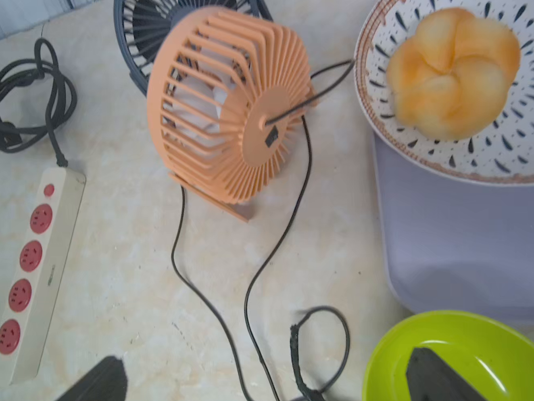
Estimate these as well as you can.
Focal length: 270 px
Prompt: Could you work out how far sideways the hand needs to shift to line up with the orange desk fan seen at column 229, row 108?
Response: Left: 1.6 cm.

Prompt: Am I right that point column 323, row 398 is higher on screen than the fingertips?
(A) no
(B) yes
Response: (A)

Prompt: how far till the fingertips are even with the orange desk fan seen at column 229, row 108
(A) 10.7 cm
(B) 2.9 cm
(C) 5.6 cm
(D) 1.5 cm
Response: (A)

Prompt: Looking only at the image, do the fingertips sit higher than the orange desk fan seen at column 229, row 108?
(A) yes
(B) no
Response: (B)

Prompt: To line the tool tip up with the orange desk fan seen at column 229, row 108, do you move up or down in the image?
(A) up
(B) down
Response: (A)

